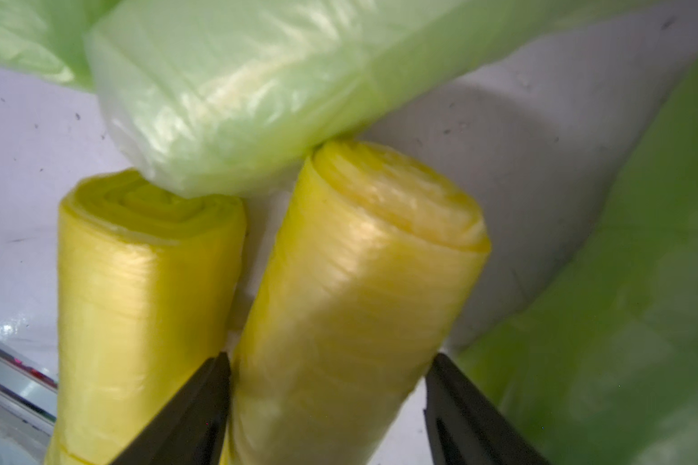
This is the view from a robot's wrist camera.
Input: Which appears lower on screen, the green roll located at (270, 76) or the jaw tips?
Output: the jaw tips
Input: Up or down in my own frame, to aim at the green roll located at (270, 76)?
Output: up
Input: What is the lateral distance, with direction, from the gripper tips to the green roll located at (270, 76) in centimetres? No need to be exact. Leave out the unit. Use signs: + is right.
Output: -1
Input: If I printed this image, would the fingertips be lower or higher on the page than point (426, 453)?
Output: higher
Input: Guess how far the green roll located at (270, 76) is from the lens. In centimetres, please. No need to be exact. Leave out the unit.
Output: 5
